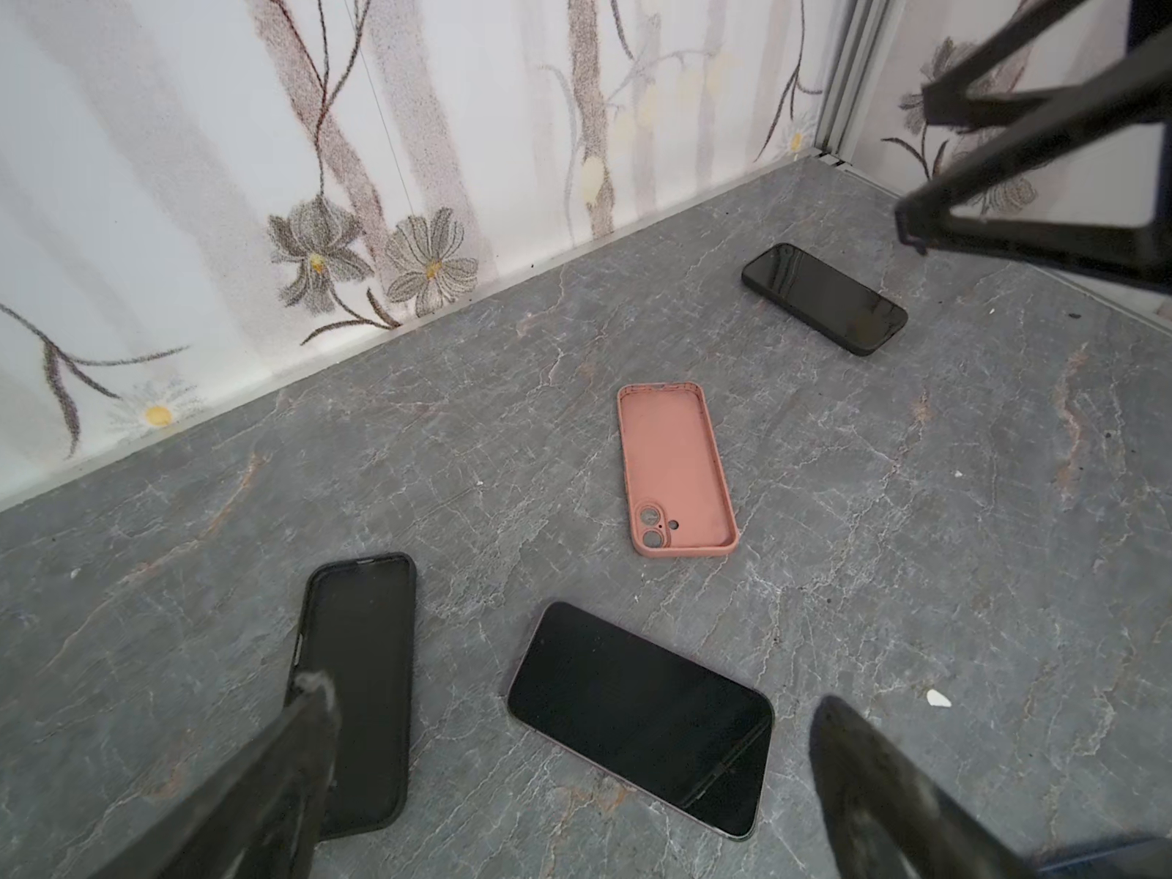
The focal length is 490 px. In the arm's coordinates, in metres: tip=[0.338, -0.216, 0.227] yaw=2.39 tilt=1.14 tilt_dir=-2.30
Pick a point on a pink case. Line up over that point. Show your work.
Pink case: pixel (679, 499)
Where the gripper would land: (589, 807)
Offset right in the image ≈ 0.075 m
Offset up in the image ≈ 0.175 m
Image right, in the arm's axes = (cos(yaw), sin(yaw)) = (cos(2.39), sin(2.39)) = (-0.731, 0.683)
Image up, in the arm's axes = (-sin(yaw), cos(yaw)) = (-0.683, -0.731)
Move = offset right × image right + offset up × image up = 0.075 × (-0.731, 0.683) + 0.175 × (-0.683, -0.731) = (-0.174, -0.077) m
Goal = tip + move = (0.338, -0.216) + (-0.174, -0.077) = (0.164, -0.293) m
Length of the move = √((-0.174)² + (-0.077)²) = 0.190 m
Already lined up (within 0.02 m)? 0.190 ≥ 0.02, so no
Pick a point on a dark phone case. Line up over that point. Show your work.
Dark phone case: pixel (405, 584)
Where the gripper would land: (589, 807)
Offset right in the image ≈ -0.123 m
Offset up in the image ≈ 0.120 m
Image right, in the arm's axes = (cos(yaw), sin(yaw)) = (cos(2.39), sin(2.39)) = (-0.731, 0.683)
Image up, in the arm's axes = (-sin(yaw), cos(yaw)) = (-0.683, -0.731)
Move = offset right × image right + offset up × image up = -0.123 × (-0.731, 0.683) + 0.120 × (-0.683, -0.731) = (0.008, -0.172) m
Goal = tip + move = (0.338, -0.216) + (0.008, -0.172) = (0.346, -0.388) m
Length of the move = √(0.008² + (-0.172)²) = 0.172 m
Already lined up (within 0.02 m)? 0.172 ≥ 0.02, so no
